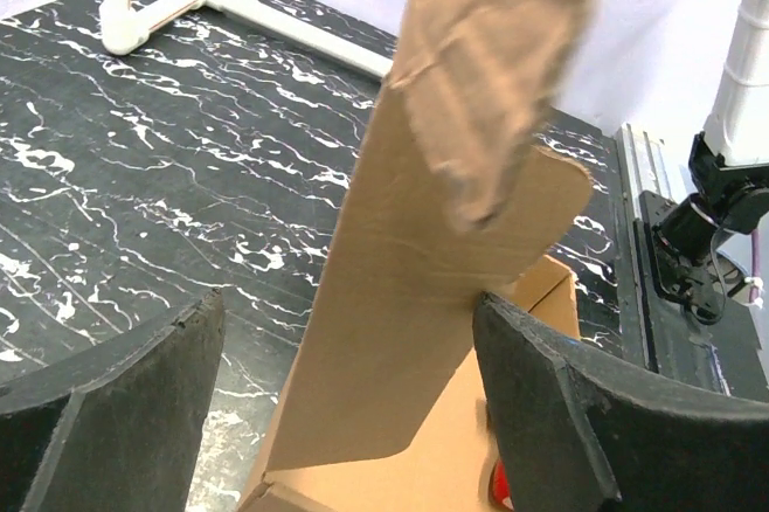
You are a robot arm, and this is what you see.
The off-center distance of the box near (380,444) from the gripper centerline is 1.2 cm right.
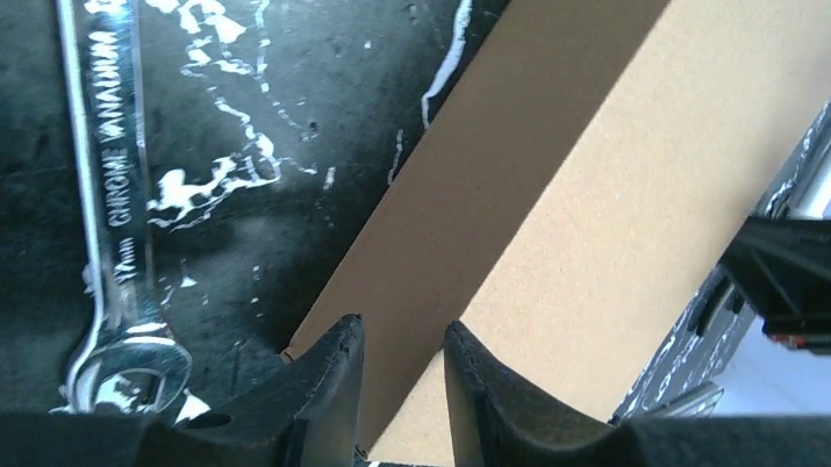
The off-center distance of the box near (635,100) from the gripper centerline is 7.2 cm right.
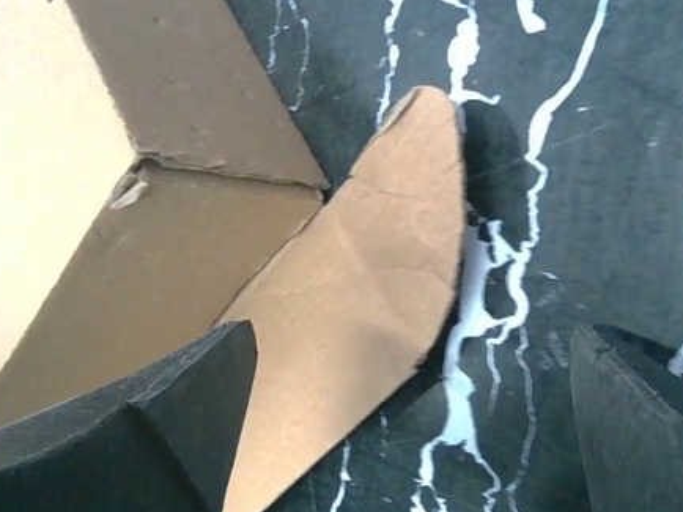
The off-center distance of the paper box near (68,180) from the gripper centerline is 8.2 cm left.
